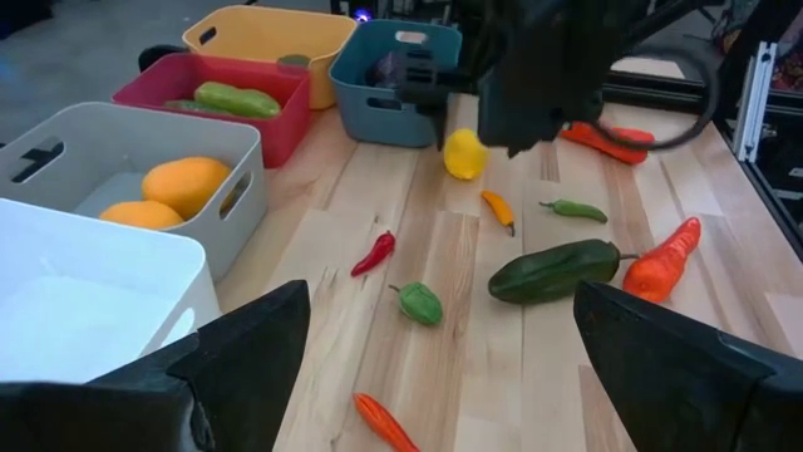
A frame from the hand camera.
Which horizontal direction in the camera image points from the small green pepper at (419,303) toward the dark cucumber: left or right? Answer in JSON.
Answer: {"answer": "right"}
If a printer prints this photo starting from its bottom edge, which of the lemon or the small green pepper at (419,303) gets printed first? Answer in JSON.
Answer: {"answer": "the small green pepper"}
Suppose the robot picks up the dark cucumber, then the red chili at (373,255). Which way does its hand move between the picks, right or left? Answer in JSON.
Answer: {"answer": "left"}
Rotate the picture so its right edge becomes the top. Is the carrot now above or below the red chili at (373,255)? Answer in JSON.
Answer: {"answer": "above"}
Which side edge of the image is the carrot not nearer to than the lemon, right or left? Answer in JSON.
Answer: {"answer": "left"}
